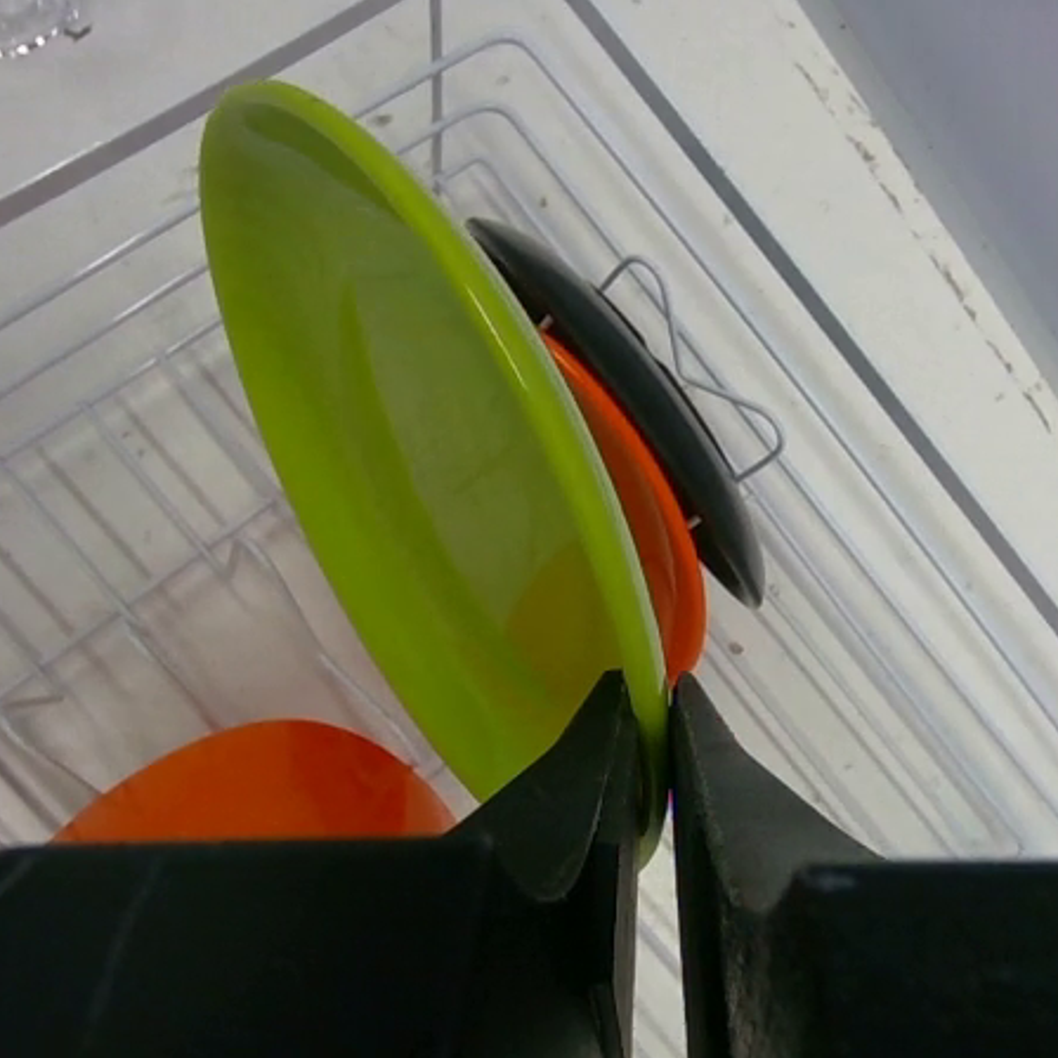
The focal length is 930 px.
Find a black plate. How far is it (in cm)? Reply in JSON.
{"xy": [553, 291], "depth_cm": 23.6}
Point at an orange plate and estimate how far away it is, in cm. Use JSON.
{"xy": [275, 775], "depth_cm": 23.4}
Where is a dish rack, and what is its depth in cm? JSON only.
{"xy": [107, 596], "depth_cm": 31.6}
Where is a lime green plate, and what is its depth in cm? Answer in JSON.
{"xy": [428, 442], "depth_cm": 19.3}
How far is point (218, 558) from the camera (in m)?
0.331
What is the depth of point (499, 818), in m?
0.088
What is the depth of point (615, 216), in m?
0.391
